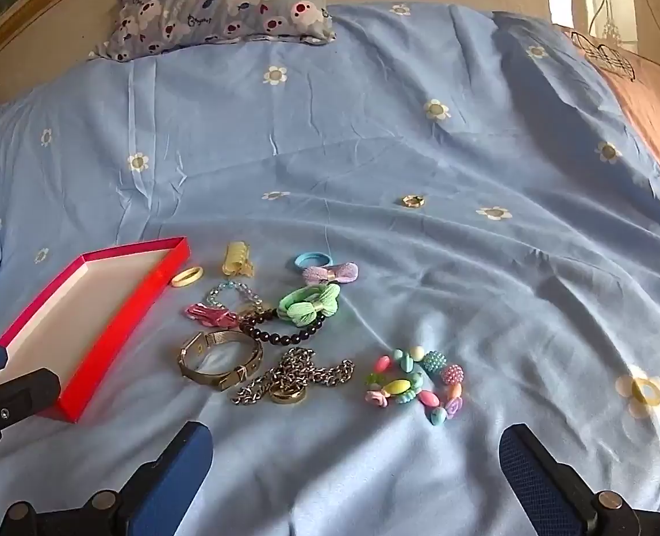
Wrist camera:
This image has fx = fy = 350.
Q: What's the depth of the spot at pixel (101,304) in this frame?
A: 37.4 centimeters
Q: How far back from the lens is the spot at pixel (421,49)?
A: 61.4 centimeters
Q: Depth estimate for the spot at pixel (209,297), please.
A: 33.8 centimeters
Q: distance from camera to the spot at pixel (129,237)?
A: 59.2 centimeters
